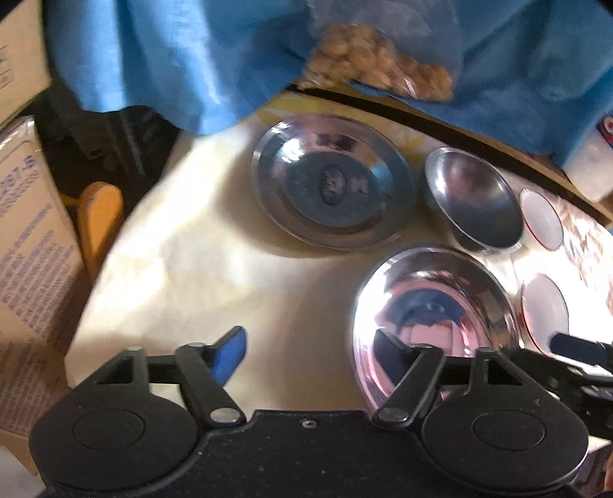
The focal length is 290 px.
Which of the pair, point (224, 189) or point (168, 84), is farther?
point (224, 189)

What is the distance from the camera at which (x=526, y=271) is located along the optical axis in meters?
0.278

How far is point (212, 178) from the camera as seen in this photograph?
10.08 inches

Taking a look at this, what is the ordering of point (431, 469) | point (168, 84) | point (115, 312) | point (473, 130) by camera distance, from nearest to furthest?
point (431, 469) < point (168, 84) < point (115, 312) < point (473, 130)

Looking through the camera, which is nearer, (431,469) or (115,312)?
(431,469)

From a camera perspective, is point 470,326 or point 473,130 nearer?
point 470,326

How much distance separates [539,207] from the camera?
0.278 metres

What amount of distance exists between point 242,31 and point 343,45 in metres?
0.108

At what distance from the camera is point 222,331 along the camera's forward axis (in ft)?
0.723

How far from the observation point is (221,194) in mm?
258

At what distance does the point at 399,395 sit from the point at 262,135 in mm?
283

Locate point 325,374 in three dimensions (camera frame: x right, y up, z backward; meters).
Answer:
(0.013, -0.087, -0.210)

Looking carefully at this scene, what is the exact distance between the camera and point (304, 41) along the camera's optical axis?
25.4 centimetres

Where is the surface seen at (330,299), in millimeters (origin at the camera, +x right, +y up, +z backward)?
(18, -32, -241)

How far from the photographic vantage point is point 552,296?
0.244 m

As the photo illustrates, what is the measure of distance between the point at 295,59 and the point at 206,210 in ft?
0.670

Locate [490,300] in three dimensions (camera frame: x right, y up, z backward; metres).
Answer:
(0.165, -0.035, -0.224)

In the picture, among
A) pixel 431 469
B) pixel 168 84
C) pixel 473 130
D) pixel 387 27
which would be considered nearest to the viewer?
pixel 431 469

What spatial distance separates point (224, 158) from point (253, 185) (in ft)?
0.159

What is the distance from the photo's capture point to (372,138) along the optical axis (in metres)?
0.286

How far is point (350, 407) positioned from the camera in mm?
194

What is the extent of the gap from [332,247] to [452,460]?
217 millimetres
